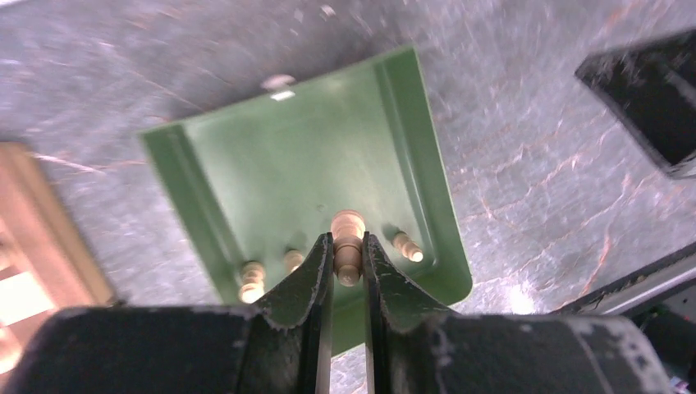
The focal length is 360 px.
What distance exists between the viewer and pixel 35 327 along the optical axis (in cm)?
24.7

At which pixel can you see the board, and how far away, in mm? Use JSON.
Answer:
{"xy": [33, 247], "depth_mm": 238}

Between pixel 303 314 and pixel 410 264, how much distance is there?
0.271 meters

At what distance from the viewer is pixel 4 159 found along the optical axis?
0.745 ft

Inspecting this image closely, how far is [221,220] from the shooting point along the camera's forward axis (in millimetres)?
285

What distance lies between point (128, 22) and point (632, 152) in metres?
0.476

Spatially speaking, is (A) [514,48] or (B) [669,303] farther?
(B) [669,303]

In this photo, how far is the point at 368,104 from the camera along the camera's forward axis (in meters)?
0.296

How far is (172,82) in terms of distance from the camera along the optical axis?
0.261m

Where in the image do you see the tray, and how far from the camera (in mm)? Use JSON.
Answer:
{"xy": [312, 164], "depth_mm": 294}

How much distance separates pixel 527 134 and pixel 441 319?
1.147ft

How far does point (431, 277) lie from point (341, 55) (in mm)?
210

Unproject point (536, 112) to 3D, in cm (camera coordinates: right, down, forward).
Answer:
(17.4, -8.1, 33.5)

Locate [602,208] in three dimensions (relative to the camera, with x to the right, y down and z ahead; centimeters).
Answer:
(26.5, 1.2, 37.5)

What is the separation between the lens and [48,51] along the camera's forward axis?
240mm

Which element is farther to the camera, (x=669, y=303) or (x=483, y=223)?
(x=669, y=303)

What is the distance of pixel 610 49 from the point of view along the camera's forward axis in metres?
0.341

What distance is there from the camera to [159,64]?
257 mm

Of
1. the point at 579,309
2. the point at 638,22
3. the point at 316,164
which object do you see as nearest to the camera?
the point at 316,164
